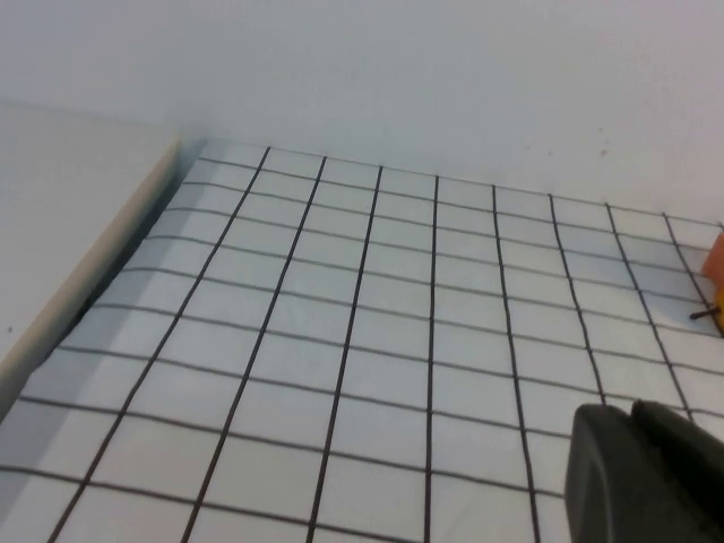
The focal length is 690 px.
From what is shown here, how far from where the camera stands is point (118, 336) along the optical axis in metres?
0.342

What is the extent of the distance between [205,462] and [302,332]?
0.097m

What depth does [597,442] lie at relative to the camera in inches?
3.84

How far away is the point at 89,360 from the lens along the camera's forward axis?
32.6 cm

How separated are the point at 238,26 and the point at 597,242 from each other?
295 mm

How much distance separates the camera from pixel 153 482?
27.6cm

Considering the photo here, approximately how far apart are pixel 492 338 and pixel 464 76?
205mm

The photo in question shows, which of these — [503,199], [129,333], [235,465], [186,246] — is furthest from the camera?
[503,199]

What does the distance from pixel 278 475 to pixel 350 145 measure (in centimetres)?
30.6

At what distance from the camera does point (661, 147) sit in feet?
1.678

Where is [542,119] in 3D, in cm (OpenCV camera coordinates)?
(13.0, -11.6, 50.5)

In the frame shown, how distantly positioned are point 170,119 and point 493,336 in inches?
12.04

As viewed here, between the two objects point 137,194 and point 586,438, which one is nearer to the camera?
point 586,438

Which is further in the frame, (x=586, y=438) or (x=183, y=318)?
(x=183, y=318)

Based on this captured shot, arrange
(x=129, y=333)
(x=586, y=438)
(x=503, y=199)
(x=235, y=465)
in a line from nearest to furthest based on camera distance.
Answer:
1. (x=586, y=438)
2. (x=235, y=465)
3. (x=129, y=333)
4. (x=503, y=199)

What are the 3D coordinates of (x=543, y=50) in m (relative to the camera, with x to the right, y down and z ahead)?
(0.122, -0.156, 0.473)

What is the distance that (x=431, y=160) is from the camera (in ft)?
1.749

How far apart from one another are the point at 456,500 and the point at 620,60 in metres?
0.332

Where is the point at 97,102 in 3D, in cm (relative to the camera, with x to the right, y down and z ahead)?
(-20.2, -13.4, 52.7)

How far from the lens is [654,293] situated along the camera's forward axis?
0.452 metres

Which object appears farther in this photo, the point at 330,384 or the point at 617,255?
the point at 617,255

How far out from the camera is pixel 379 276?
419 mm

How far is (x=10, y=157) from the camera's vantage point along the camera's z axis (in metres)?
0.465
